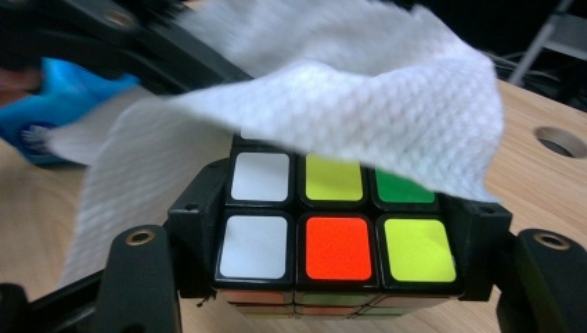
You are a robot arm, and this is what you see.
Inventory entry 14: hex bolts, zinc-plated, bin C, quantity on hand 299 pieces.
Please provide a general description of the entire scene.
A robotic gripper is positioned around a puzzle with coloured square tiles above a light wooden table. A white textured cloth or wipe partly covers the puzzle, and another black mechanical arm or gripper is visible at the upper left. A blue package lies on the left side of the table.
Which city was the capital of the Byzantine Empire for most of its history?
Constantinople was the capital of the Byzantine Empire for most of its history.
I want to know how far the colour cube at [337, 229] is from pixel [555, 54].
Roughly 2065 millimeters.
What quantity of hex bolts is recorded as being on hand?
299 pieces.
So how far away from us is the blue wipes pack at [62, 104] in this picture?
Roughly 206 millimeters.
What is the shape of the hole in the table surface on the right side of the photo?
Round.
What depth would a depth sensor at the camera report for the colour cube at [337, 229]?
Roughly 67 millimeters.
